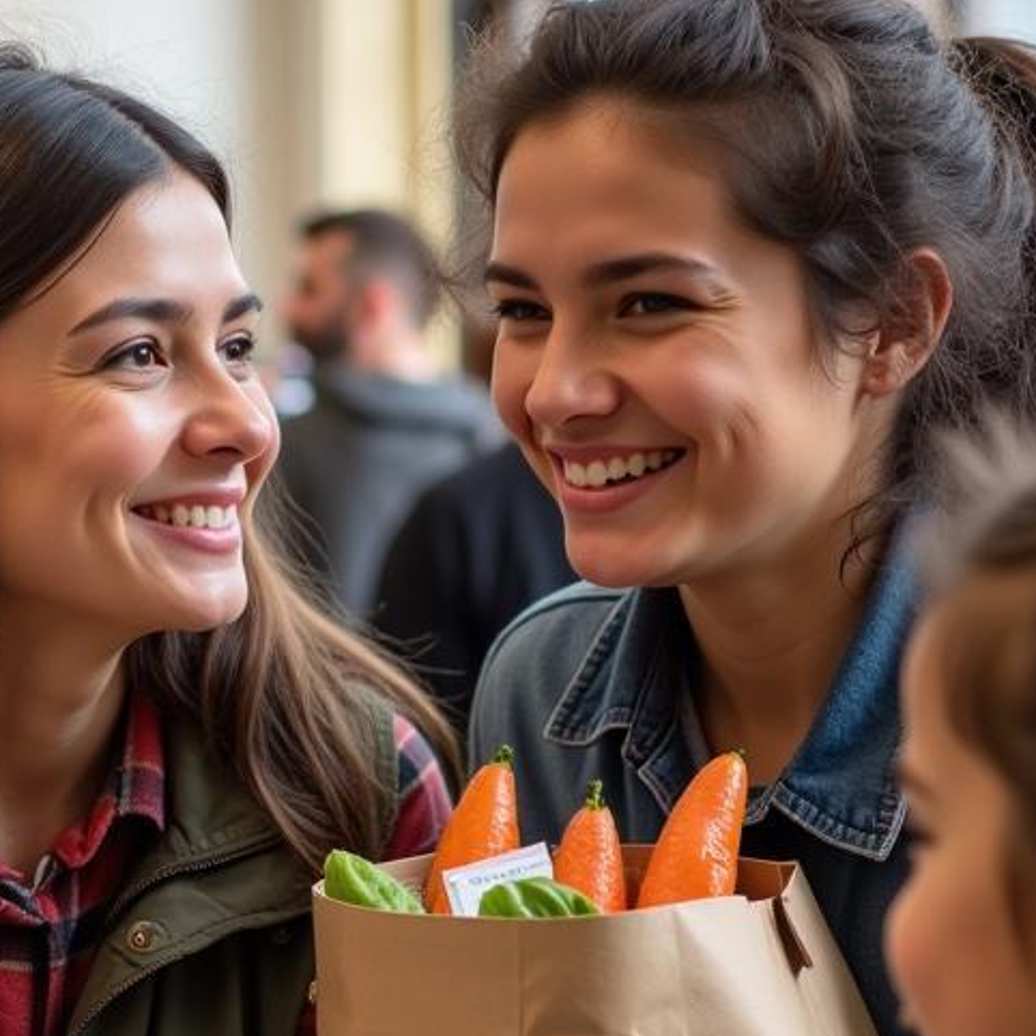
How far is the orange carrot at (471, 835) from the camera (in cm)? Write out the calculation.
Edges: (508, 761), (433, 912)
True span ≈ 8.9 cm
Span in pixels = √((508 - 433)² + (912 - 761)²) = 169 px
Focal length ≈ 2800 px
Depth = focal length × true span / span in pixels = 2800 × 8.9 / 169 = 147.5 cm
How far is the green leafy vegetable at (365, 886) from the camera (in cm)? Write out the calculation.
Edges: (322, 872), (425, 907)
True span ≈ 5.5 cm
Span in pixels = √((425 - 322)² + (907 - 872)²) = 109 px
Depth = focal length × true span / span in pixels = 2800 × 5.5 / 109 = 141.3 cm
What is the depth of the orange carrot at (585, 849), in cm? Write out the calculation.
Edges: (591, 786), (606, 914)
True span ≈ 6.6 cm
Span in pixels = √((606 - 591)² + (914 - 786)²) = 129 px
Depth = focal length × true span / span in pixels = 2800 × 6.6 / 129 = 143.3 cm
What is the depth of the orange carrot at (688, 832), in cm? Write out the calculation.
Edges: (718, 755), (698, 901)
True span ≈ 7.5 cm
Span in pixels = √((718 - 698)² + (901 - 755)²) = 147 px
Depth = focal length × true span / span in pixels = 2800 × 7.5 / 147 = 142.9 cm
